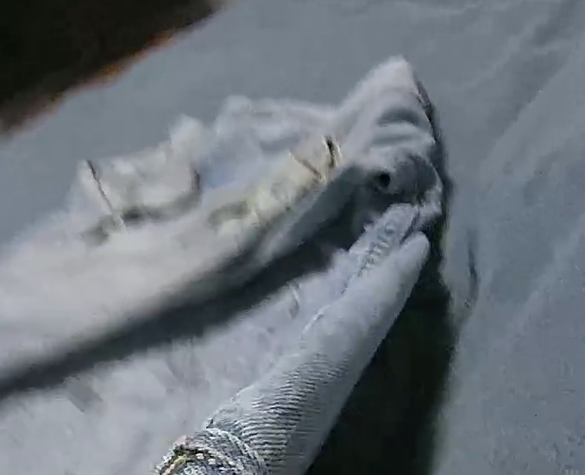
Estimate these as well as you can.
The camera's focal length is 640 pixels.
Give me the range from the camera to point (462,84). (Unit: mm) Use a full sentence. The estimated depth of point (462,84) from the camera is 598 millimetres.
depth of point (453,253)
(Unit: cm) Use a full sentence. The camera sees point (453,253) at a depth of 38.6 centimetres.
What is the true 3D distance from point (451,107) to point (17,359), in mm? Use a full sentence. From point (451,107) to point (17,359) it is 431 millimetres.
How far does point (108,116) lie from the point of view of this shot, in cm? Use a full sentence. In camera coordinates, point (108,116) has a depth of 101.7 centimetres.
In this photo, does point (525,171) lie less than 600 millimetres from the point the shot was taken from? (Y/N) Y
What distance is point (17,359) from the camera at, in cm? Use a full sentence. The z-distance from the camera to point (17,359) is 48.0 centimetres.
